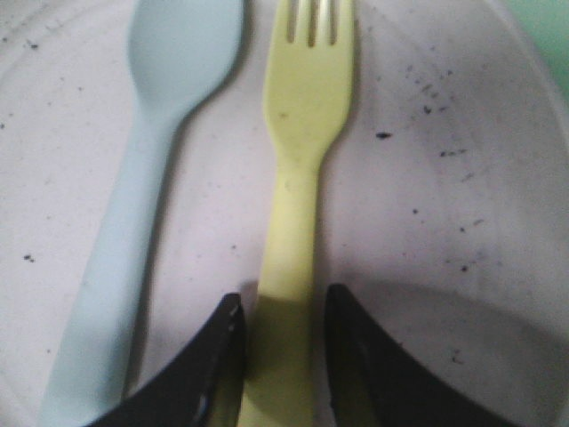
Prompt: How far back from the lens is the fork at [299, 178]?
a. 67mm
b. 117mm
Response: b

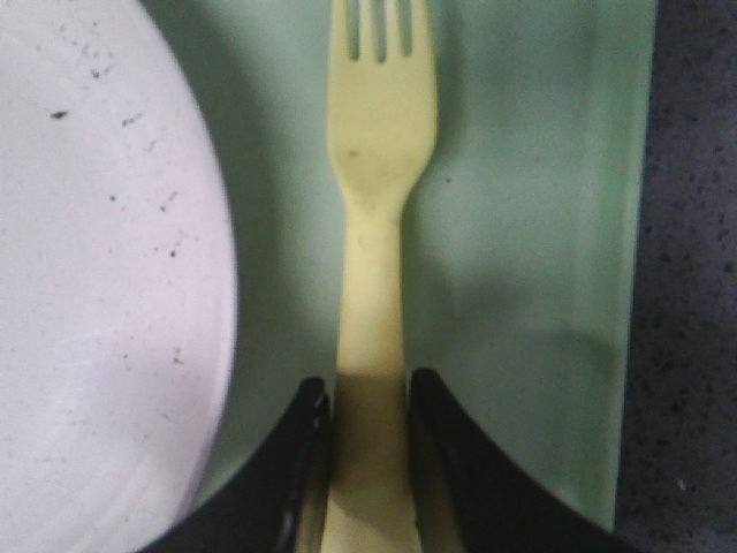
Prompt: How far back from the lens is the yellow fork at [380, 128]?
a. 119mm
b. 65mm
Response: a

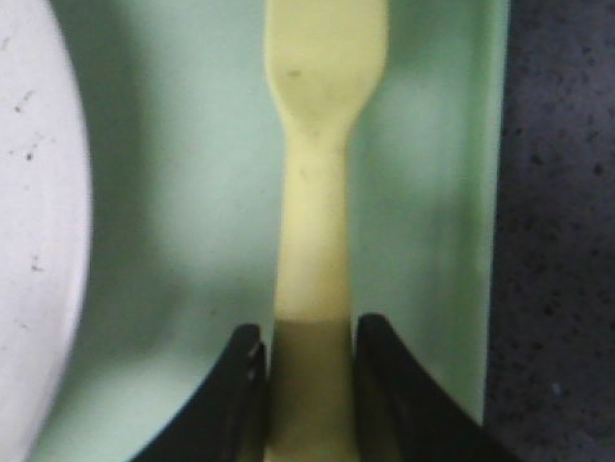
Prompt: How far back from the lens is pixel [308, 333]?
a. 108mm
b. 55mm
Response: a

